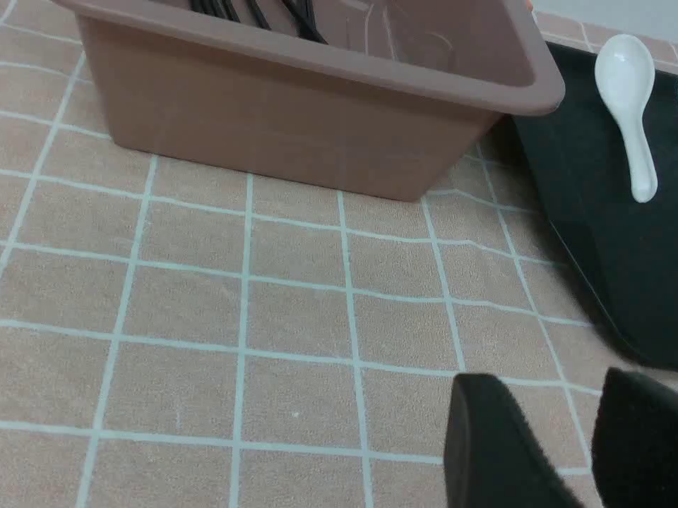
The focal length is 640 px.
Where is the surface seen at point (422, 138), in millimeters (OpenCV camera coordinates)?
(38, -53, 294)

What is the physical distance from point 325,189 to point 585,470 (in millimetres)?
176

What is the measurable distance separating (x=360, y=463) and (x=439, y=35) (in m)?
0.284

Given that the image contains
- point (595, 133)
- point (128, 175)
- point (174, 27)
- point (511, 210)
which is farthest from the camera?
point (595, 133)

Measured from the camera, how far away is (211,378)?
0.784ft

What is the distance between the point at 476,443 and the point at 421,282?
21.6 centimetres

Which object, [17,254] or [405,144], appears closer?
[17,254]

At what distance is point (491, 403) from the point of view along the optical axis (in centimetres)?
10.3

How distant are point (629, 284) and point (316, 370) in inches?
7.54

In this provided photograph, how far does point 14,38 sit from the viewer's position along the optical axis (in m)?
0.342

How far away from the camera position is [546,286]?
33.4 cm

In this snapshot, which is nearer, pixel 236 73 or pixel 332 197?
pixel 236 73

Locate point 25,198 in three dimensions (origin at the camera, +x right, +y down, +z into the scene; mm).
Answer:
(-136, -24, 271)

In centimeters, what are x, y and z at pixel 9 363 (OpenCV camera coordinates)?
(-11.6, 3.9, 21.9)

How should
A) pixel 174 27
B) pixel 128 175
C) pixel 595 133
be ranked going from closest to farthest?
pixel 174 27, pixel 128 175, pixel 595 133

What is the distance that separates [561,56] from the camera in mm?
509

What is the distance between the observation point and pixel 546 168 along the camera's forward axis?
362 mm

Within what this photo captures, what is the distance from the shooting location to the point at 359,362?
0.265 m

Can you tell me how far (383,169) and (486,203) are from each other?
0.269 ft

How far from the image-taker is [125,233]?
0.274 metres

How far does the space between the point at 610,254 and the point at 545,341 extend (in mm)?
89

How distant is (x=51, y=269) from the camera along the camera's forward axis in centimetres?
25.0

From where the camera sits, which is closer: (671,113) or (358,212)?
(358,212)
